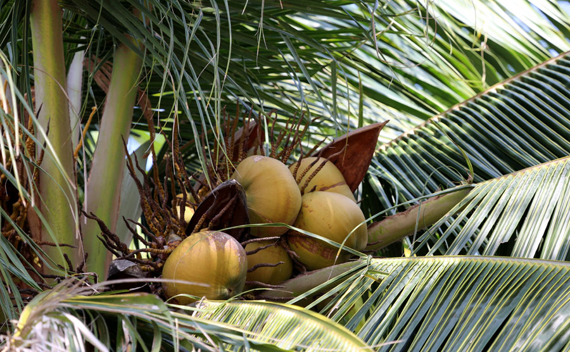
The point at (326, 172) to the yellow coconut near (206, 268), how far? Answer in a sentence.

The segment joining the point at (326, 172) and the yellow coconut near (206, 268) has a length of 0.52 meters.

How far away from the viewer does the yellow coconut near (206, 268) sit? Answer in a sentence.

In this image, the depth of the yellow coconut near (206, 268) is roughly 2.01 meters.

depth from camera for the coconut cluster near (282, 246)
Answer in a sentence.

From where the picture was taken, the coconut cluster near (282, 246) is about 2.25 meters away.

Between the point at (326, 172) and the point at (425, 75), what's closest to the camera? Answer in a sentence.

From the camera's viewpoint, the closer of the point at (326, 172) and the point at (425, 75) is the point at (326, 172).

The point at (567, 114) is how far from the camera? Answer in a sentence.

From where the picture was taken, the point at (567, 114) is about 2.80 meters away.

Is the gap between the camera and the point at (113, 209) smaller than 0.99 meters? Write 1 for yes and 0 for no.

0

